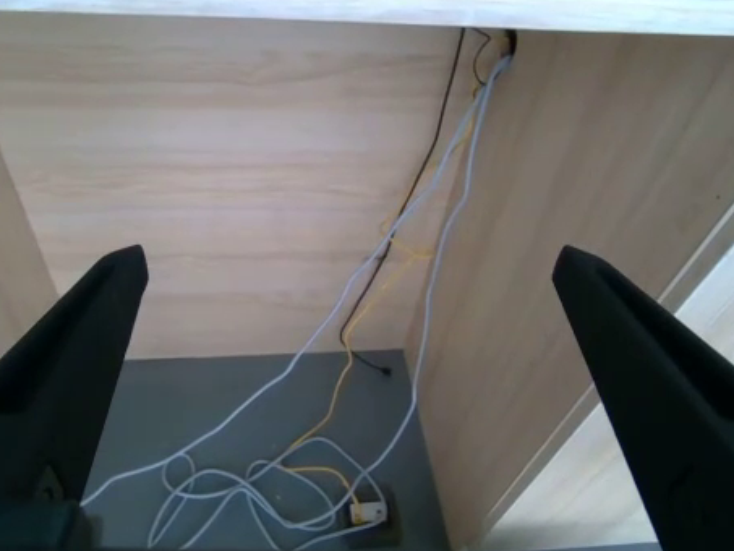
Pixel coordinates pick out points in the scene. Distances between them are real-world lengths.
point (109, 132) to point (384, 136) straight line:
44.5 cm
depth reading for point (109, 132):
82.6 cm
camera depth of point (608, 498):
83.9 cm
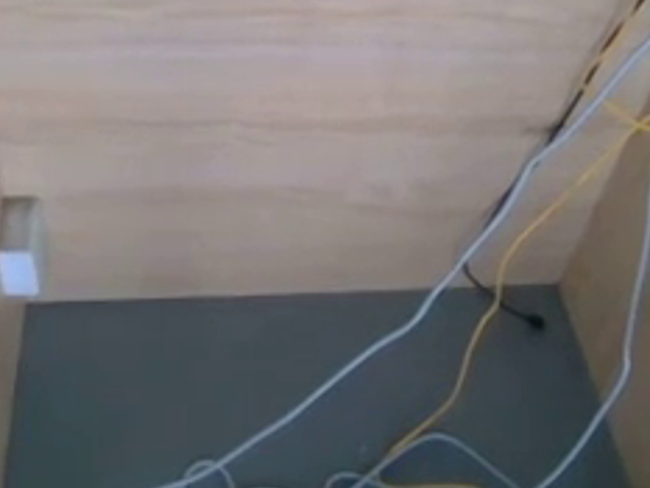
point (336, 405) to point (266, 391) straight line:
9.0 cm
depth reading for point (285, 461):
117.0 cm
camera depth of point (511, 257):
130.3 cm
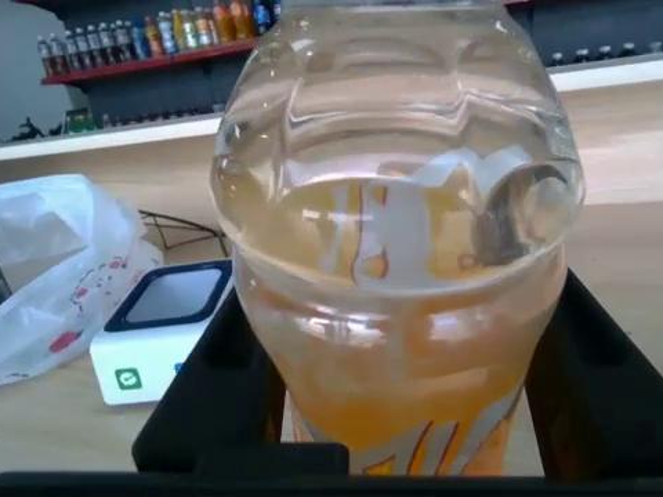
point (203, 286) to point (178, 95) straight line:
197.7 cm
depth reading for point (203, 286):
36.6 cm
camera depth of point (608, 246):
41.7 cm
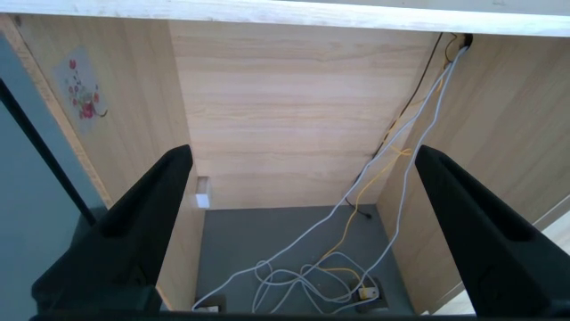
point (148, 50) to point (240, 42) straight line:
26.1 cm
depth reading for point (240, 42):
76.0 cm
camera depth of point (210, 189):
110.4 cm
